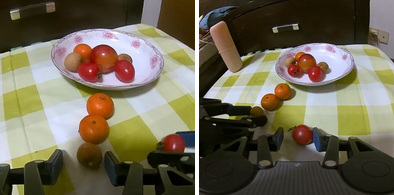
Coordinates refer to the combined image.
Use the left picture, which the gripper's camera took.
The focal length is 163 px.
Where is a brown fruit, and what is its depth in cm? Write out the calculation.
Pixel: (90, 155)
Edge pixels: (85, 167), (93, 144)
Apparent size = √((93 - 85)² + (167 - 144)²) = 24 px
Physical size ≈ 2.4 cm
Depth = focal length · physical size / apparent size = 163 · 2.4 / 24 = 16.3 cm
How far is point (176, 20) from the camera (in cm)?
65.8
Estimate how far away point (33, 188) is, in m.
0.073
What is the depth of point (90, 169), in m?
0.162
